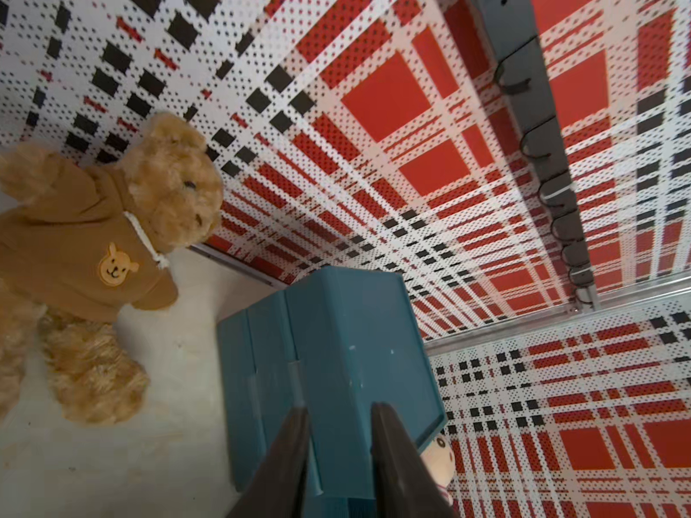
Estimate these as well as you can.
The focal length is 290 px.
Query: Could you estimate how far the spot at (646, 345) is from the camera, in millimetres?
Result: The spot at (646, 345) sits about 620mm away.
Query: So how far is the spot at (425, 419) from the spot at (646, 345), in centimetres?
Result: About 58.6cm.
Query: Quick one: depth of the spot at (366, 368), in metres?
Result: About 0.297m.
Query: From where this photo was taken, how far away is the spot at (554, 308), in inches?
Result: Maybe 28.4in.
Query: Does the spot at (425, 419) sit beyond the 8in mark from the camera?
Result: yes
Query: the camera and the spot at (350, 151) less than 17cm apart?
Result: no
